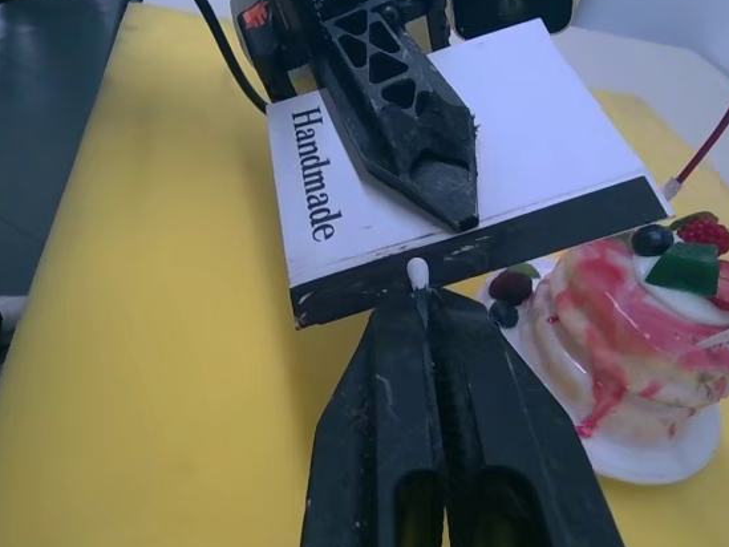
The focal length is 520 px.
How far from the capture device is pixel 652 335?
18.3 cm

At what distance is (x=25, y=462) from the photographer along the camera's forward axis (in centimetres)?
15.7

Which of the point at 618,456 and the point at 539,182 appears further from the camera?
the point at 618,456

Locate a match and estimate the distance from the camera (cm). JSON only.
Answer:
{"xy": [418, 271], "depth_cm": 10.4}

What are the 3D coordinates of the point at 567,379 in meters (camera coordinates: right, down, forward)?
(0.084, 0.044, 0.213)

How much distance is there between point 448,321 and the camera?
81 millimetres

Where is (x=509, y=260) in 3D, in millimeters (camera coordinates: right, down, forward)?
(30, -3, 108)

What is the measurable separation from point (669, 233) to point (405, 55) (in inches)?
5.38

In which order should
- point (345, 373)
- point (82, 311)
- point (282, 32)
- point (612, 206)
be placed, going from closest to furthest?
point (345, 373)
point (612, 206)
point (282, 32)
point (82, 311)

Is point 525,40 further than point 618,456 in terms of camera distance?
No

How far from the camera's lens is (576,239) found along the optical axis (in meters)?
0.108

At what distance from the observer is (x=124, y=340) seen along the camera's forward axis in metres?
0.191

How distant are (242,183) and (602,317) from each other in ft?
0.588

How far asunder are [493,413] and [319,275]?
5.9 centimetres

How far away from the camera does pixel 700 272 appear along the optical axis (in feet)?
0.583

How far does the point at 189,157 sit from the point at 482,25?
170 millimetres

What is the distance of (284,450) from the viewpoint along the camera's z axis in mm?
180

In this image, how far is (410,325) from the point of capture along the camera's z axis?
8.0 centimetres
